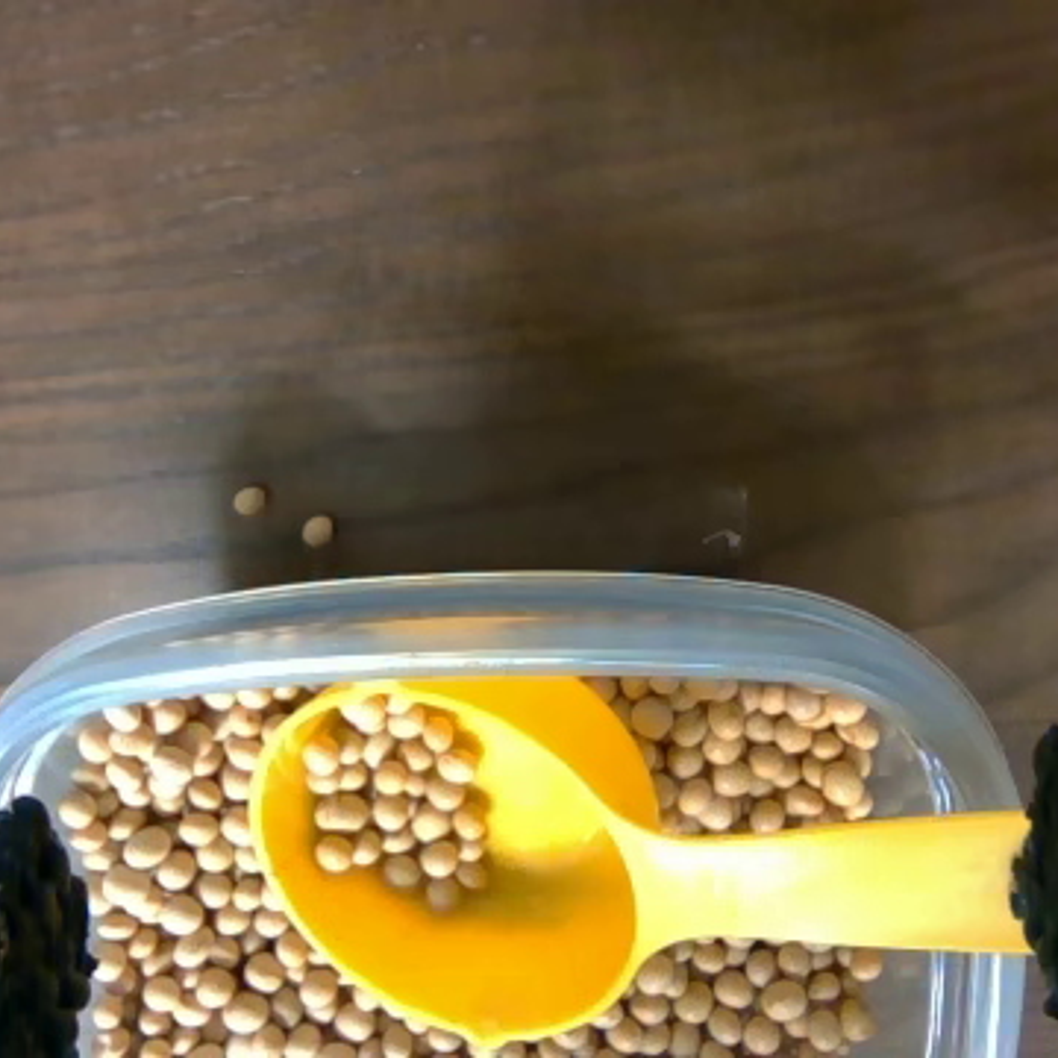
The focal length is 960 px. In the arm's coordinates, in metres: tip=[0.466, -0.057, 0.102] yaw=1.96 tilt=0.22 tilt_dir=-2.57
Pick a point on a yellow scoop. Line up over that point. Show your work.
Yellow scoop: at (509, 968)
Spot straight below the gripper: (528, 714)
Offset right in the image ~ -0.003 m
Offset up in the image ~ -0.056 m
Image right, in the arm's axes = (cos(yaw), sin(yaw)) = (cos(1.96), sin(1.96)) = (-0.379, 0.925)
Image up, in the arm's axes = (-sin(yaw), cos(yaw)) = (-0.925, -0.379)
Move = offset right * image right + offset up * image up = -0.003 * (-0.379, 0.925) + (-0.056) * (-0.925, -0.379) = (0.053, 0.018) m
New position = tip + move = (0.466, -0.057) + (0.053, 0.018) = (0.519, -0.039) m
Length of the move = sqrt(0.053**2 + 0.018**2) = 0.056 m
Lined up already (within 0.02 m)? 0.056 >= 0.02, so no
